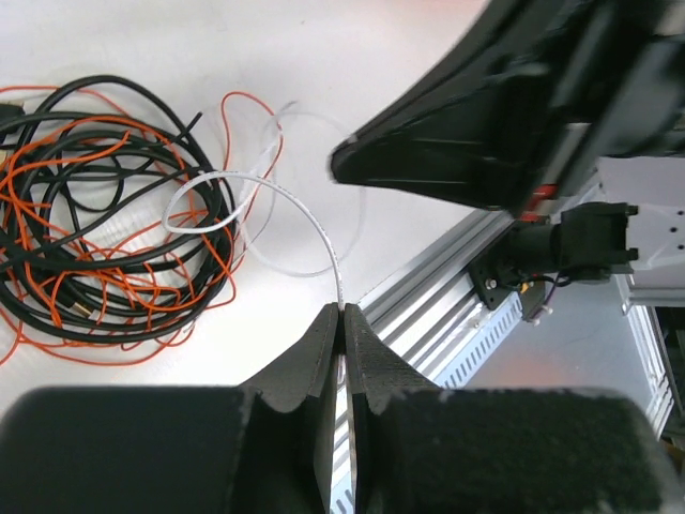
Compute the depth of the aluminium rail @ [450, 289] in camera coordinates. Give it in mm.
That's 492 mm.
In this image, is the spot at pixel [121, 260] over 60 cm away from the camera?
no
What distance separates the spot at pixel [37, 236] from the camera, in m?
Its depth is about 0.242 m.
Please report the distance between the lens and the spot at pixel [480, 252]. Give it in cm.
Estimated at 52.5 cm.
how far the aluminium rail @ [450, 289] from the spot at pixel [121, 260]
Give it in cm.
Estimated: 35.6 cm.
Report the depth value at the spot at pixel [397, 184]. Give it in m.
0.196 m, roughly.
